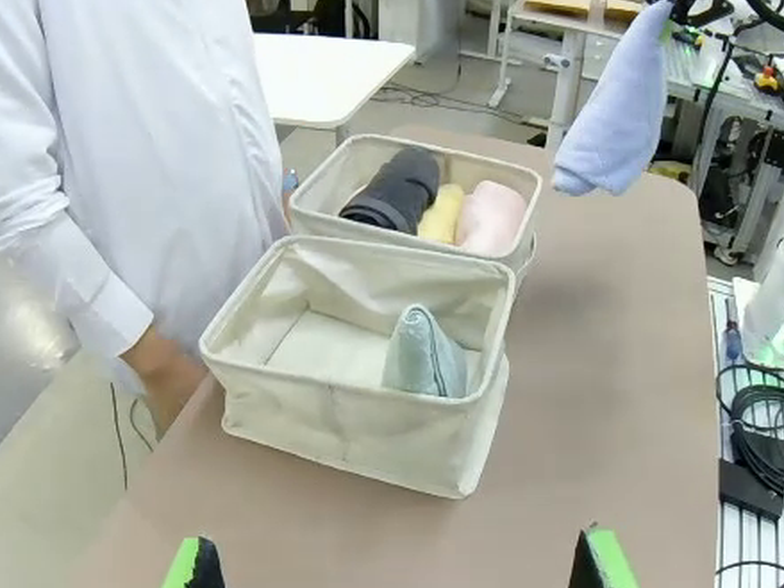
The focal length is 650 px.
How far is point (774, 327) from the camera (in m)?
0.967
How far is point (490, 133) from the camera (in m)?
3.354
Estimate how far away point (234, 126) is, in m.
0.745
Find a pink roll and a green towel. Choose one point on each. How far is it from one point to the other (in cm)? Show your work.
Pink roll: pixel (493, 211), depth ≈ 81.2 cm
Green towel: pixel (425, 363), depth ≈ 55.3 cm
Difference across the image ≈ 22.9 cm
Depth difference = 81.2 - 55.3 = 25.9 cm
Straight-line distance = √(difference across the image² + depth difference²) = √(22.9² + 25.9²) = 34.6 cm
